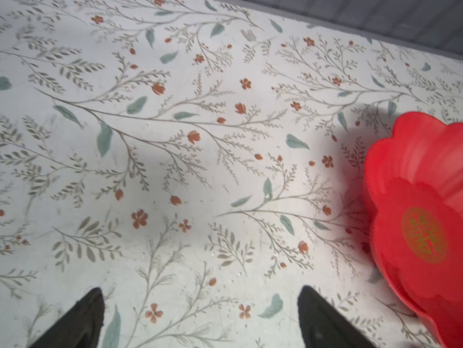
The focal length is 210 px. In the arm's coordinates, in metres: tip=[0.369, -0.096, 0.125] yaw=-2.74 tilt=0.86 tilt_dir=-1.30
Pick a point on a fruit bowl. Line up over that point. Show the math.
Fruit bowl: at (432, 170)
Where the gripper would land: (180, 284)
Gap right in the picture ≈ 0.315 m
Gap up in the picture ≈ 0.117 m
Picture right, in the arm's axes = (cos(yaw), sin(yaw)) = (cos(-2.74), sin(-2.74)) = (-0.920, -0.391)
Picture up, in the arm's axes = (-sin(yaw), cos(yaw)) = (0.391, -0.920)
Move = gap right · picture right + gap up · picture up = 0.315 · (-0.920, -0.391) + 0.117 · (0.391, -0.920) = (-0.244, -0.231) m
Target = tip + move = (0.369, -0.096) + (-0.244, -0.231) = (0.125, -0.327) m
Length of the move = √((-0.244)² + (-0.231)²) = 0.336 m
Lined up already (within 0.02 m)? 0.336 ≥ 0.02, so no
